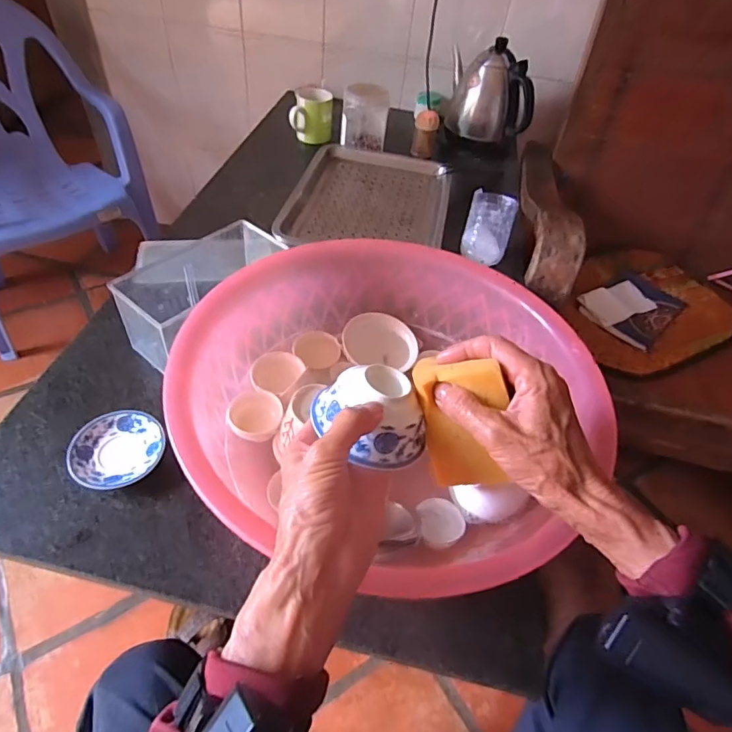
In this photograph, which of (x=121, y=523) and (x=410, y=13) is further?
(x=410, y=13)

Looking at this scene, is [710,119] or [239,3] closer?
[710,119]

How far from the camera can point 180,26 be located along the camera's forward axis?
4.030 feet

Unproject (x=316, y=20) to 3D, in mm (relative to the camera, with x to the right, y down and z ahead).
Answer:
(-120, -828, 1162)

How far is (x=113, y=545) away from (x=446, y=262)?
45.8 centimetres

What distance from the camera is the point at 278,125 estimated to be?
1.07m

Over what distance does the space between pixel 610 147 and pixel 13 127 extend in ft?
4.86

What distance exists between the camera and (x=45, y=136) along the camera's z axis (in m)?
1.30

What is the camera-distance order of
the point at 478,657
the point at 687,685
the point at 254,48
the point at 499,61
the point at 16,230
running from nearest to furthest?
the point at 687,685 < the point at 478,657 < the point at 499,61 < the point at 16,230 < the point at 254,48

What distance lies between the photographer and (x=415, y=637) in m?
0.42

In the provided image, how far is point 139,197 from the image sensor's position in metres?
1.25

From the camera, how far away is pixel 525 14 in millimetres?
1071

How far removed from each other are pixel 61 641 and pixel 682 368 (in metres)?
1.25

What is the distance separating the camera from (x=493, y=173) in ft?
3.48

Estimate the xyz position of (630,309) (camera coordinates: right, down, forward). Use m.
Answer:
(0.547, -0.118, 1.040)

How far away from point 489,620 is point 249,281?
402 millimetres

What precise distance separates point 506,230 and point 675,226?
67.0cm

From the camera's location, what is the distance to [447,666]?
0.41 meters

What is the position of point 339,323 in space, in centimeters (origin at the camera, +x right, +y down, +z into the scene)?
(-3.4, -5.4, 62.6)

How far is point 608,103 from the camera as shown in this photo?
3.488ft

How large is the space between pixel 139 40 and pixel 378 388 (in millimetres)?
1397

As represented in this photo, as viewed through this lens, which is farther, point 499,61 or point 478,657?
point 499,61

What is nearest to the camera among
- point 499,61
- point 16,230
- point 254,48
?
point 499,61
